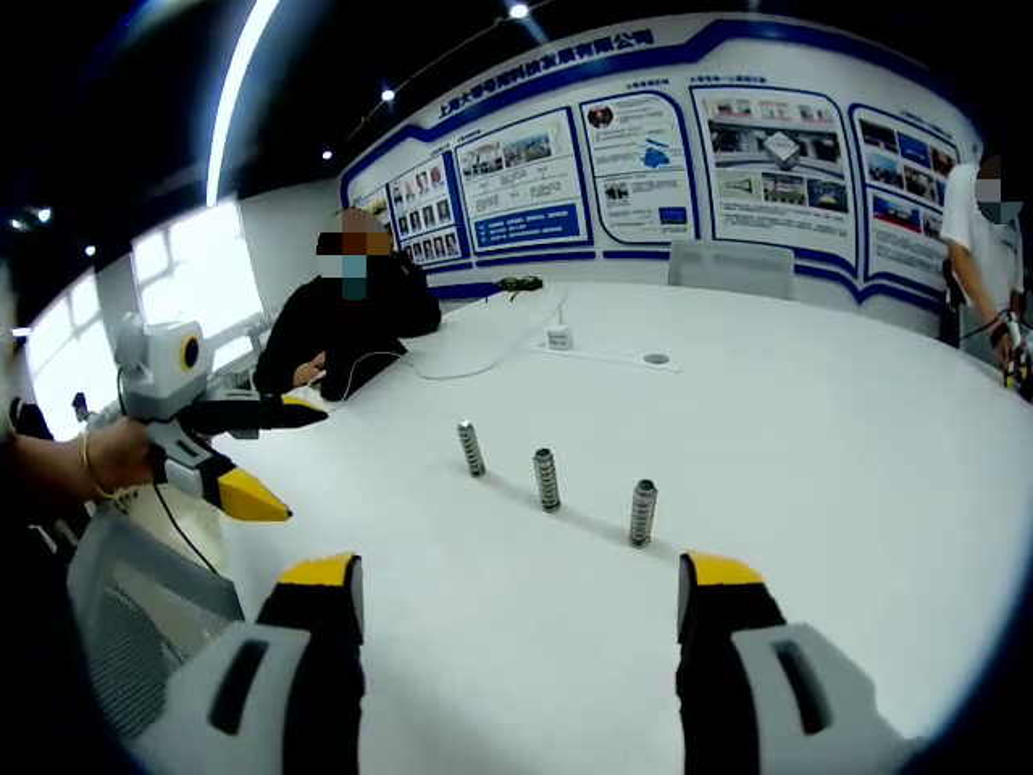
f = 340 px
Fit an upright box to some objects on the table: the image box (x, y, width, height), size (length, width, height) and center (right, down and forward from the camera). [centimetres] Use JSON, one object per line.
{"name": "silver metal spring", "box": [628, 480, 29, 67], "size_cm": [1.4, 1.0, 5.6], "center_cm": [8.5, 8.9, 20.9]}
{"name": "silver metal spring", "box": [533, 447, 29, 65], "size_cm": [1.5, 1.2, 5.7], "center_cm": [2.4, 7.5, 25.9]}

